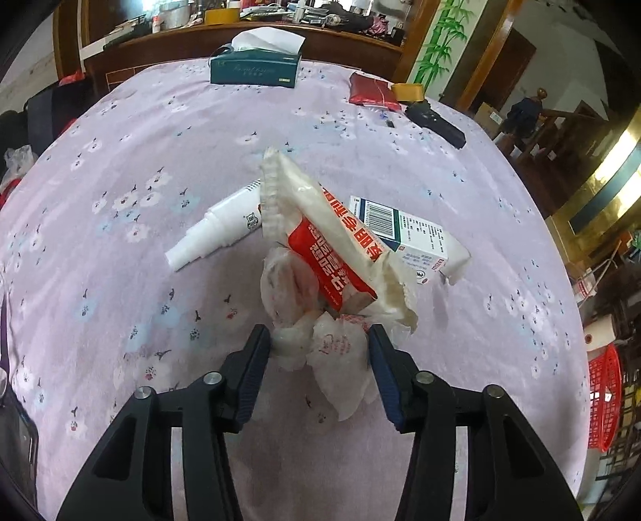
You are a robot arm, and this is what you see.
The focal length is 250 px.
When the surface at (x=213, y=436) and the surface at (x=316, y=129) are compared by distance to the camera, the closer is the surface at (x=213, y=436).
Given the surface at (x=340, y=446) and the surface at (x=432, y=128), the farther one from the lens is the surface at (x=432, y=128).
Along the camera's viewing axis, the surface at (x=136, y=246) is 150 millimetres out.
Comparing the surface at (x=522, y=189) and the surface at (x=138, y=164), the smaller distance from the camera belongs to the surface at (x=138, y=164).
As the crow flies, the surface at (x=522, y=189) to the surface at (x=432, y=128) is 218 millimetres.
